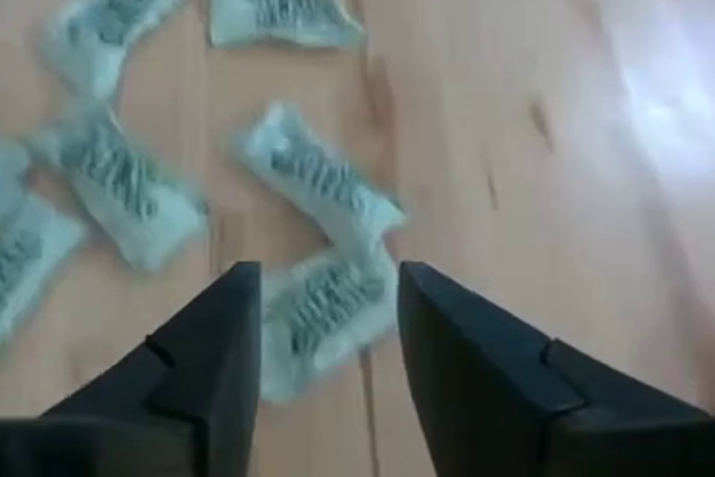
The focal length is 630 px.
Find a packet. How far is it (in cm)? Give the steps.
Position in the image: (285, 8)
Edge pixels: (210, 8), (343, 8)
Apparent size = 343 - 210 = 133 px
True size ~ 5.0 cm
Distance from the camera = focal length * true size / apparent size = 630 * 5.0 / 133 = 23.7 cm
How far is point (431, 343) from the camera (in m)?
0.090
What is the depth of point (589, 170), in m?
0.235
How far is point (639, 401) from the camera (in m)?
0.061
